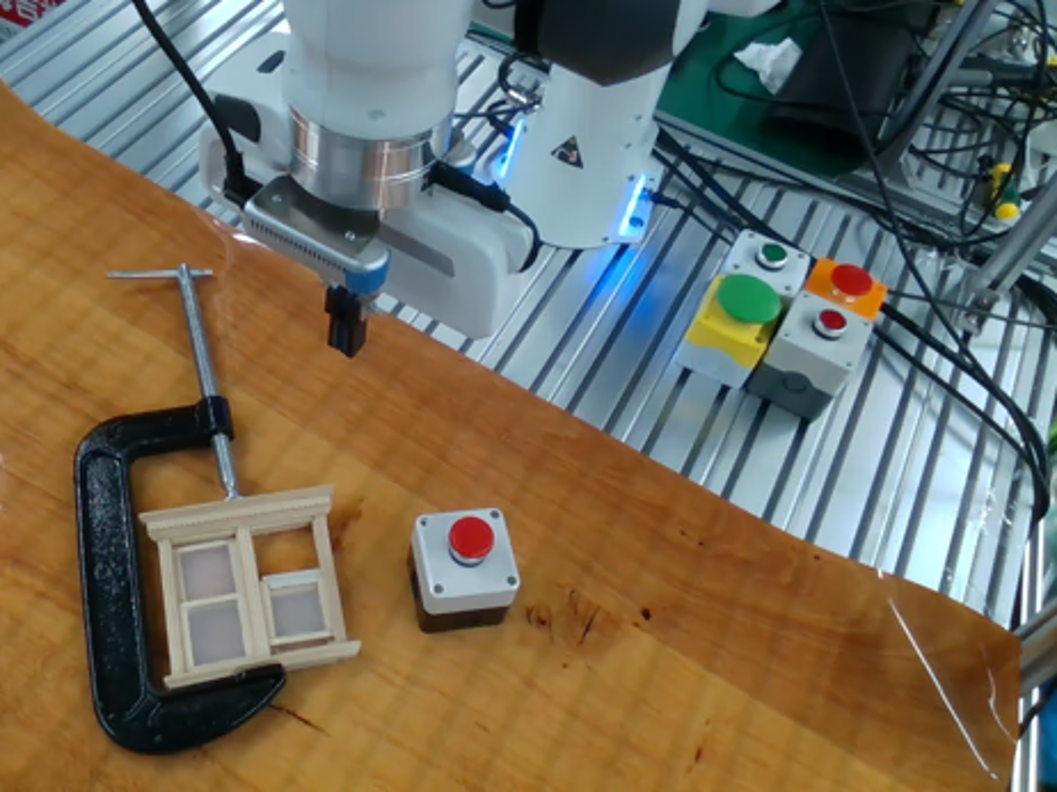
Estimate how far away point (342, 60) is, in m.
0.457
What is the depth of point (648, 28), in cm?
47.2
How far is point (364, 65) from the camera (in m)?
0.456
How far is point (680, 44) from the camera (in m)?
0.490
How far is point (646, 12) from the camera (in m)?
0.465
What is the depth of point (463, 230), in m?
0.537
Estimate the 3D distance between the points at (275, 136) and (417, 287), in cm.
11.4
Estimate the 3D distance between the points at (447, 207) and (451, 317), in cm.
6.6
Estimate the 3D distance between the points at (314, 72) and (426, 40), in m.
0.057
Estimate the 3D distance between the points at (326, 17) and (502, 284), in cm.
17.5
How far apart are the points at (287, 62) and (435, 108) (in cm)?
7.5
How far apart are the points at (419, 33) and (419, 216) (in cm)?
11.4
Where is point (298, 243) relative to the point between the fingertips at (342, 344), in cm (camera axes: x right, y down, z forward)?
-2.0, -5.6, -8.0
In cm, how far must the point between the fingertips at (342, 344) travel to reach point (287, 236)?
10.2
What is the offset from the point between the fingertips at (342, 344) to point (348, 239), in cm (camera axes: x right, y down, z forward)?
1.1, -5.5, -10.7
